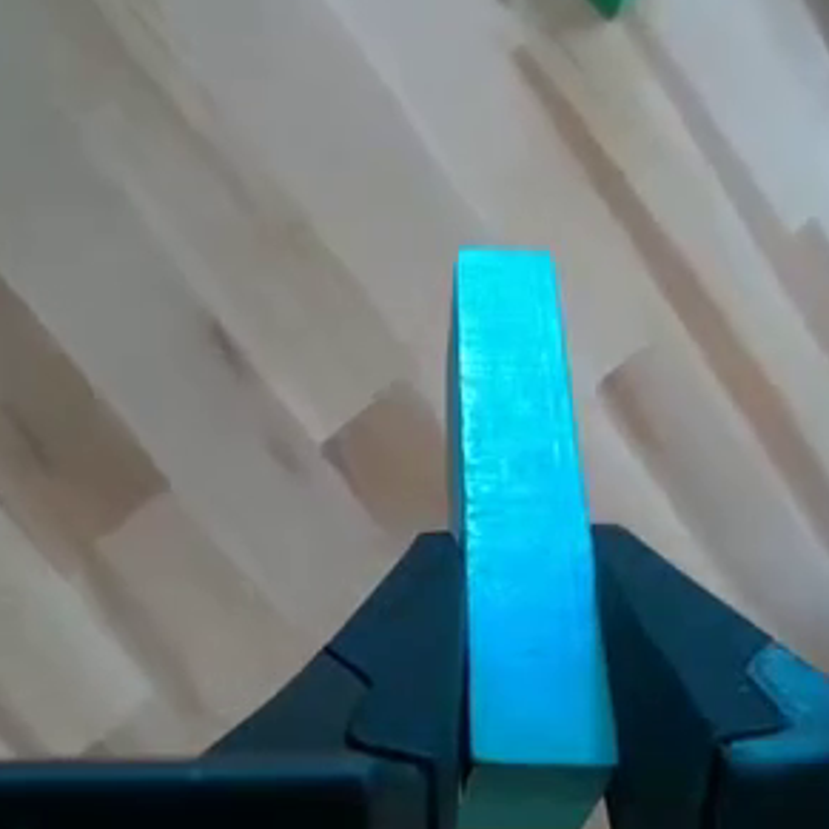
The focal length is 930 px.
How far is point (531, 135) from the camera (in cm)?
32.6
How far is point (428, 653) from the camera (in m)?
0.07
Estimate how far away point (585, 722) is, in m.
0.09
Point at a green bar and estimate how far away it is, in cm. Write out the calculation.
Position in the image: (531, 494)
Edges: (458, 542), (592, 540)
Size in pixels = sqrt((592 - 458)^2 + (542 - 540)^2) = 134 px
Real size: about 1.4 cm
Distance from the camera = focal length * real size / size in pixels = 930 * 1.4 / 134 = 9.7 cm
